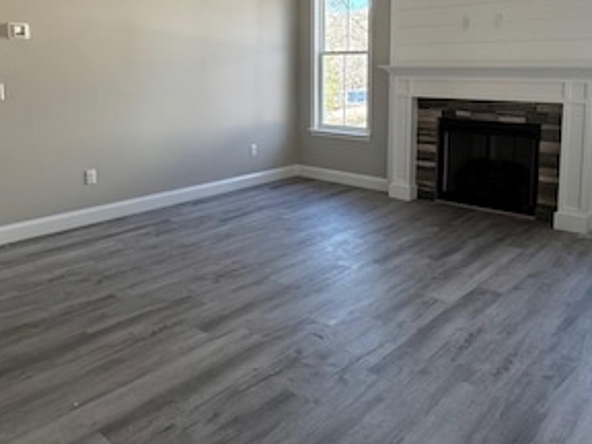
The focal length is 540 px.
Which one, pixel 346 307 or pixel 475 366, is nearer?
pixel 475 366

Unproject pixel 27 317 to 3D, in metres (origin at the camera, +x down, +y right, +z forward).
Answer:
(0.50, -1.50, 3.17)

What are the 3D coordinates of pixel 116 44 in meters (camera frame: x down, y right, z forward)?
(-1.61, -1.61, 4.60)

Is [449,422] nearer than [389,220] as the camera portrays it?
Yes

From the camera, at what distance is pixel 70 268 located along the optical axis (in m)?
3.85

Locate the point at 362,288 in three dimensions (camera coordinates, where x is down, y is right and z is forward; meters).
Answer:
(0.38, 0.42, 3.52)

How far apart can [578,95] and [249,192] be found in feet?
11.1

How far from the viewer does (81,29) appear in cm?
433

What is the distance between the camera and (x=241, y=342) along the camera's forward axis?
2899 mm

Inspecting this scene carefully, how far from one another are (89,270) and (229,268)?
37.4 inches

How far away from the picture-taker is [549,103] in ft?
15.1

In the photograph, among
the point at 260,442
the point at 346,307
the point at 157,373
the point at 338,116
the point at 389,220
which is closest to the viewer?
the point at 260,442

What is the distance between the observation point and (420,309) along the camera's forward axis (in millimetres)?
3242

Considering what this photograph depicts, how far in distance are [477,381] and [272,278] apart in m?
1.51

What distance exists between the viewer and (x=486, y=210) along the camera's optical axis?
524cm

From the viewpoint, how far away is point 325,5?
19.9ft

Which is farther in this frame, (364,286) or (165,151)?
(165,151)

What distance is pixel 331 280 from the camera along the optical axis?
3650mm

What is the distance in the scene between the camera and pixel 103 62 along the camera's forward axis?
15.0 feet

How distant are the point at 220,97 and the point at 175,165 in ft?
2.90

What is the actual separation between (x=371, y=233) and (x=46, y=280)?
8.07 feet

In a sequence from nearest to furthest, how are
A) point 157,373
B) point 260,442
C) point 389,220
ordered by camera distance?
point 260,442
point 157,373
point 389,220

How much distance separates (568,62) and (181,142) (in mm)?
3665
